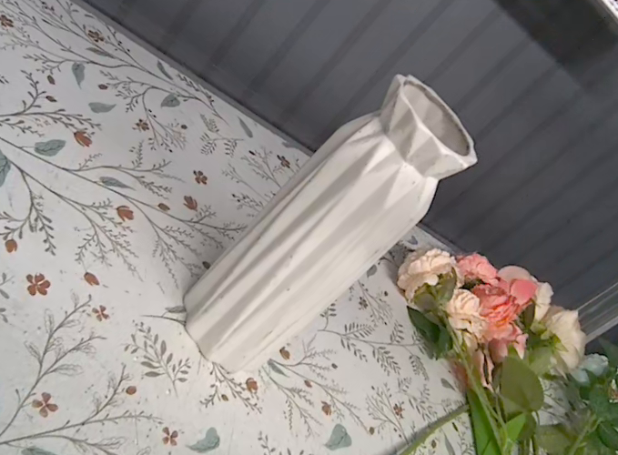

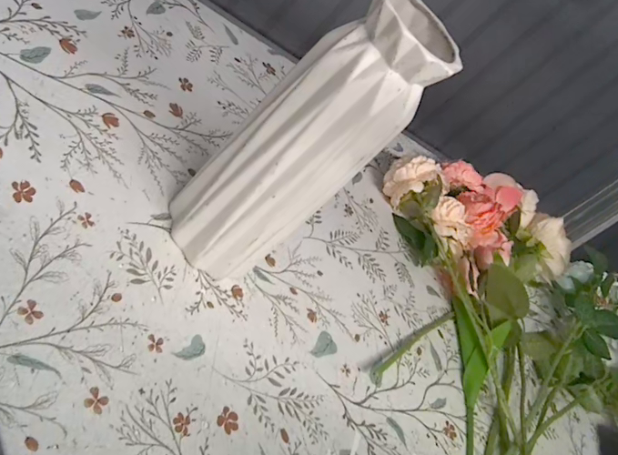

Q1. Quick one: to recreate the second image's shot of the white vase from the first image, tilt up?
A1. no

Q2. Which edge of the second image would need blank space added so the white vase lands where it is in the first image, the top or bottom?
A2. top

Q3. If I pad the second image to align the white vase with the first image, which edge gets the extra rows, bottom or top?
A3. top

